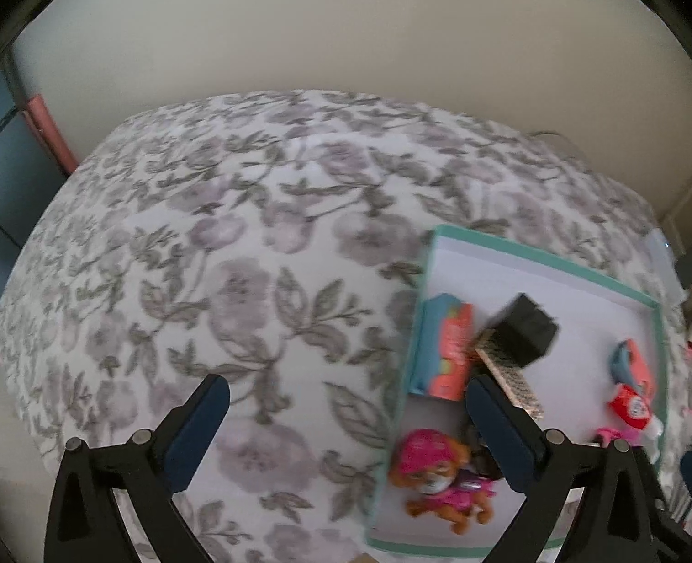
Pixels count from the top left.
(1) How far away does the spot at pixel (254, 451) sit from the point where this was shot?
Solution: 16.2cm
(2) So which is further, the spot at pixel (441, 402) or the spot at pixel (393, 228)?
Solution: The spot at pixel (393, 228)
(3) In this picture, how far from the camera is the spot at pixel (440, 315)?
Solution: 17.1cm
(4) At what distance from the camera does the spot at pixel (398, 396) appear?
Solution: 17.8cm
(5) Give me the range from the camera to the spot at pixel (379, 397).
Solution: 17.9cm
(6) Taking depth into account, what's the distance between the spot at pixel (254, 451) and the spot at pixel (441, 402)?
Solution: 13.5cm
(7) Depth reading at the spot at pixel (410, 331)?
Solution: 20.0cm
